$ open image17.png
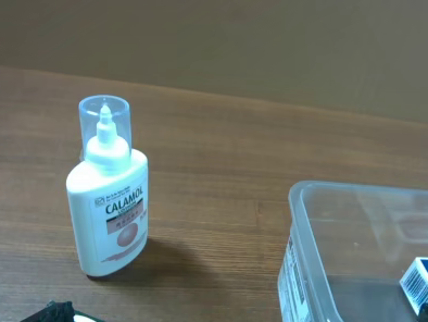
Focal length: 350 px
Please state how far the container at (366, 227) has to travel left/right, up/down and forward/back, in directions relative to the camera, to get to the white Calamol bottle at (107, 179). 0.185 m left, 0.036 m up, 0.051 m back
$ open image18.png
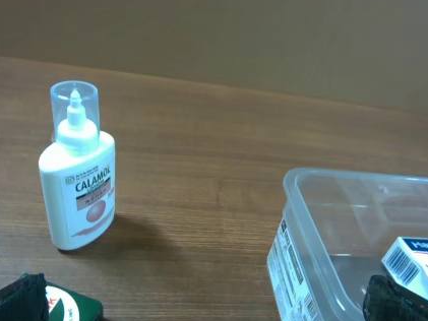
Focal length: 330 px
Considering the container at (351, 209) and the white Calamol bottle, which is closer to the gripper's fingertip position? the white Calamol bottle
